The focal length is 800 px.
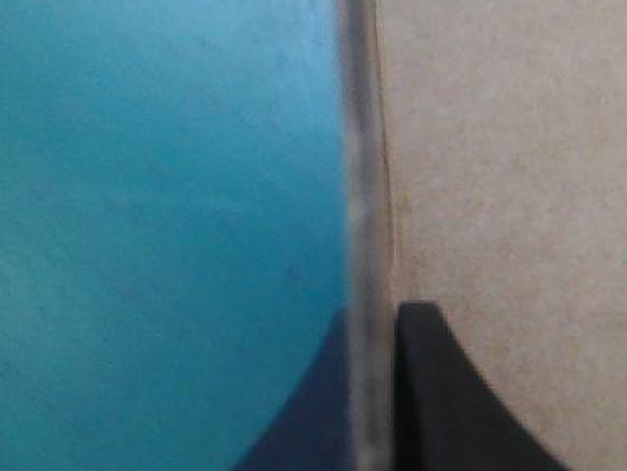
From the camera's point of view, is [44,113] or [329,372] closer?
[329,372]

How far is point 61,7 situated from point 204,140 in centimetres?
5.9

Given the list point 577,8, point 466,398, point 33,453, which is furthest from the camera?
point 33,453

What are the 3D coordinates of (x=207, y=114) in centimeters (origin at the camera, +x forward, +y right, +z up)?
(23.4, -3.1, 3.5)

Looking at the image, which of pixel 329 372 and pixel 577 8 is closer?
pixel 329 372

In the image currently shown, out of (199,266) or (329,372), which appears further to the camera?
(199,266)

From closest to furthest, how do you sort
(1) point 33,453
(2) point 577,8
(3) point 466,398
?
(3) point 466,398 → (2) point 577,8 → (1) point 33,453

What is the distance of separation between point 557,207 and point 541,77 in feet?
0.112

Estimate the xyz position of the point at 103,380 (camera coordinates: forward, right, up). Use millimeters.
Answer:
(252, -62, -42)

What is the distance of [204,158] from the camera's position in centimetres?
23.5

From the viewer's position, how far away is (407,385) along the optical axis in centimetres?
9.6

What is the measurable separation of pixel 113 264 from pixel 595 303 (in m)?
0.138

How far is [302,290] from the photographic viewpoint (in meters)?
0.234

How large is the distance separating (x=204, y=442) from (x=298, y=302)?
5.0 cm

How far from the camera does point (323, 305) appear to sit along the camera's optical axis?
23.3cm

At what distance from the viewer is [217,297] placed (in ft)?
0.790

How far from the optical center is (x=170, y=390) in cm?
24.8

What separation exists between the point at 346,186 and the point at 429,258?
1.31 inches

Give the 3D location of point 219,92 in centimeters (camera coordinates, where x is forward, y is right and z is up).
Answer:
(23.3, -2.7, 4.1)

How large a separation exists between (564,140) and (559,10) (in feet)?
0.110

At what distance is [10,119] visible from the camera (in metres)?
0.249

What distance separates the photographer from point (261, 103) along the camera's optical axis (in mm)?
229

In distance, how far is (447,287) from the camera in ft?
0.692
